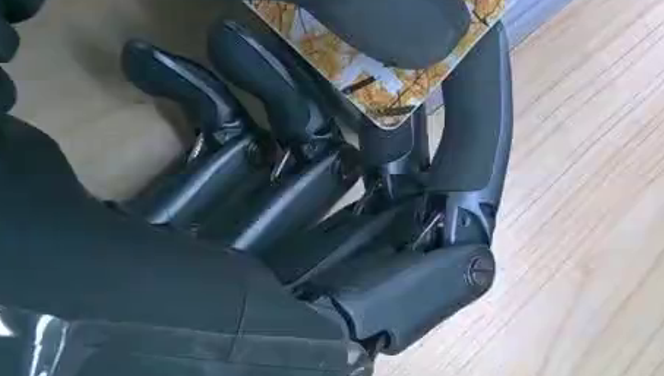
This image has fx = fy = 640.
The z-distance from the camera to the surface at (32, 53) is 15.9 cm.
Measured from the camera, the surface at (442, 343) is 16.9 cm away.
The camera is separated from the surface at (512, 211) by 17.2 cm.
The distance from the camera to the surface at (645, 286) comes out to 18.7 cm.
The vector from the surface at (645, 286) to the surface at (32, 53) has a length of 18.0 cm.
